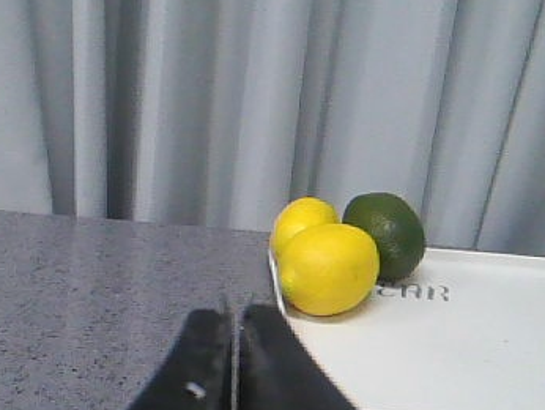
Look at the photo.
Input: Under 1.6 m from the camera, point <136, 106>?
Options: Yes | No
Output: Yes
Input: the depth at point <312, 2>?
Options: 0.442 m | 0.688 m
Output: 0.688 m
